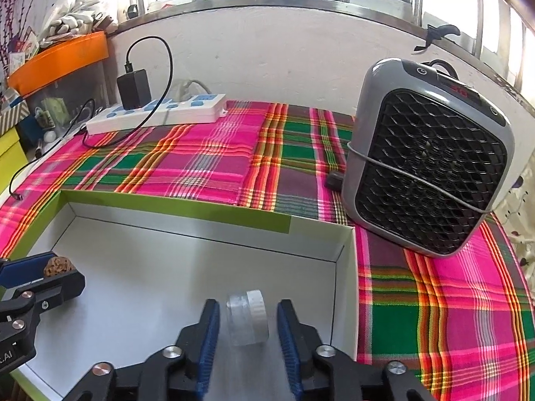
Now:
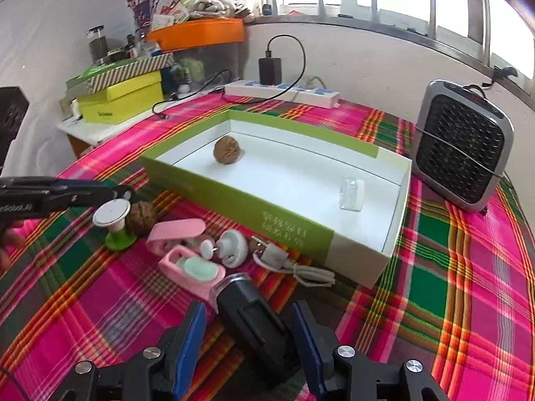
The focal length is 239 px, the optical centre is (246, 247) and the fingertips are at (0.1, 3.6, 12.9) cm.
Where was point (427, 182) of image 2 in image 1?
[376, 232]
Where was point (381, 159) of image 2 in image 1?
[298, 231]
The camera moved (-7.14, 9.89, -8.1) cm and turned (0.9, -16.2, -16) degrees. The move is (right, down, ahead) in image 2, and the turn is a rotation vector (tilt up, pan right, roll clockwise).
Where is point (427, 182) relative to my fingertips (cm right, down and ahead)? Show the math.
Same point in image 1: (376, 232)
Lens distortion: too large to triangulate
Estimated depth ~ 20.9 cm
Right of the camera ~ 21.0 cm
Down from the camera ~ -7.4 cm
Offset = (right, down, depth) - fingertips = (21.0, -7.4, 20.9) - (0.1, 3.6, 12.9) = (20.9, -11.0, 8.0) cm
Between the fingers? no
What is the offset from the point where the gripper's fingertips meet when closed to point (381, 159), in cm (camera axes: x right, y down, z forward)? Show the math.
Same point in image 1: (298, 231)
Lens distortion: too large to triangulate
Estimated depth ~ 20.3 cm
Right of the camera ~ 13.9 cm
Down from the camera ~ -9.0 cm
Offset = (right, down, depth) - fingertips = (13.9, -9.0, 20.3) - (0.1, 3.6, 12.9) = (13.8, -12.6, 7.4) cm
Between the fingers? no
